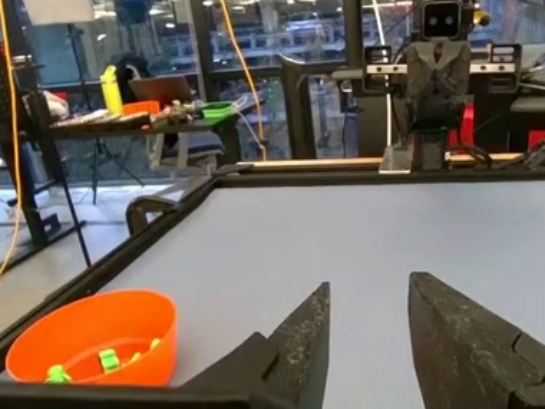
> Report the depth value at the surface at (116,17). Report lengths in m.
about 3.78 meters
> I'd like to know the distance between the surface at (45,68) and the surface at (88,88). Report lengths in m.
about 0.35 meters
> the depth at the surface at (416,73)? Report lengths in m.
about 0.53 meters
